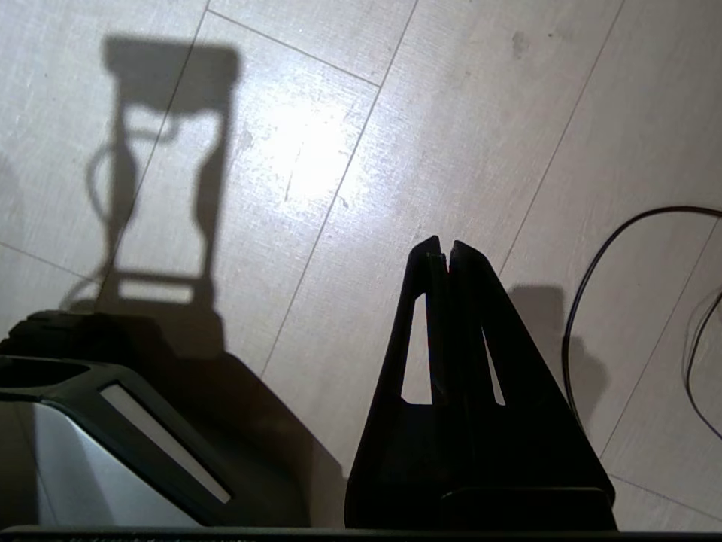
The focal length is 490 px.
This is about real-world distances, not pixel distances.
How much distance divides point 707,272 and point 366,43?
45.8 cm

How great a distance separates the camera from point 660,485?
54.6cm

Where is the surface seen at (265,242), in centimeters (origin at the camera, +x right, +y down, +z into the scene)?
(-10.3, -3.2, 54.7)

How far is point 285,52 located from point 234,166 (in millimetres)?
132

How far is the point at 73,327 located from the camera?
1.539ft

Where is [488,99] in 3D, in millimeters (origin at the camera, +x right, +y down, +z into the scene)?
(138, -184, 510)

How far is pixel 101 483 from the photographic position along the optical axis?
320mm

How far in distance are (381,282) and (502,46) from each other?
0.285m

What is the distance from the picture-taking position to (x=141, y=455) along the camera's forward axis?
1.083ft

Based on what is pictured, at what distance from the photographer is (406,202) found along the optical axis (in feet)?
1.737

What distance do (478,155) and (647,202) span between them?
0.197 metres

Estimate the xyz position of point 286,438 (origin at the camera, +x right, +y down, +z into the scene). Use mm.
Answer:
(-83, 192, 569)

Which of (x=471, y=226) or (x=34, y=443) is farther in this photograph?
(x=471, y=226)

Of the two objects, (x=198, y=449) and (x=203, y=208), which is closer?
(x=198, y=449)

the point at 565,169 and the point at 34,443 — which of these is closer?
the point at 34,443

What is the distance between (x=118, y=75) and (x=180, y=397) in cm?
35.3

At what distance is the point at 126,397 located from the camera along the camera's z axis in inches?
14.36

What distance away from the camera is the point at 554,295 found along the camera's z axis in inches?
20.76

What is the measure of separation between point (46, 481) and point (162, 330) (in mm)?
255

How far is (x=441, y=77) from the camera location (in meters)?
0.511

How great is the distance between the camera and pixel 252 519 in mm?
381
